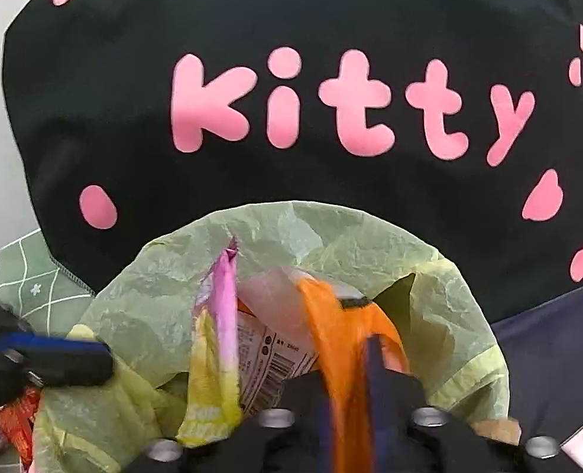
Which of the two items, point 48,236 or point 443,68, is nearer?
point 443,68

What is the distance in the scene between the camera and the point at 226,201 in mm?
245

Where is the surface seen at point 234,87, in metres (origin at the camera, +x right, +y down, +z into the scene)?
(-0.038, -0.093, 0.217)

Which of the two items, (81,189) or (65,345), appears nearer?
(65,345)

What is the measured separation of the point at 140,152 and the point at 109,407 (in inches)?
6.21

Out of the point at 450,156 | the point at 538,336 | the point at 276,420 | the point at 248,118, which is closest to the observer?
the point at 276,420

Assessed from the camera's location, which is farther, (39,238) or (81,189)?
(39,238)

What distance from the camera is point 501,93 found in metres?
0.241

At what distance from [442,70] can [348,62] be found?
0.234 ft

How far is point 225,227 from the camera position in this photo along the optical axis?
0.209 metres

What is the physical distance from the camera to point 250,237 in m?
0.203

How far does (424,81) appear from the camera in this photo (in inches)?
9.09

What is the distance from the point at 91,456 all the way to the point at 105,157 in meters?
0.187

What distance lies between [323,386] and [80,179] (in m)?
0.238

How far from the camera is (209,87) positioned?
21.5 centimetres

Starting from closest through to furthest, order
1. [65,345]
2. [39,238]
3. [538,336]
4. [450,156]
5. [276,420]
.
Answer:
[276,420] → [65,345] → [450,156] → [39,238] → [538,336]

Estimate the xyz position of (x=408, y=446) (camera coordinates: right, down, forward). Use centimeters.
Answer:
(2.4, 4.5, 6.7)

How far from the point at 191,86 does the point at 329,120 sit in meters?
0.092

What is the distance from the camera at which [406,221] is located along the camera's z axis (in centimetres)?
28.0

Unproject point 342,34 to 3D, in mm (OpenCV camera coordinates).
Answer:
(29, -134, 215)

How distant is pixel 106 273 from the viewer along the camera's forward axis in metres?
0.273

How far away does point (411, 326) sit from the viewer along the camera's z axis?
0.142 metres

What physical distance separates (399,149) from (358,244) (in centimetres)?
10.7
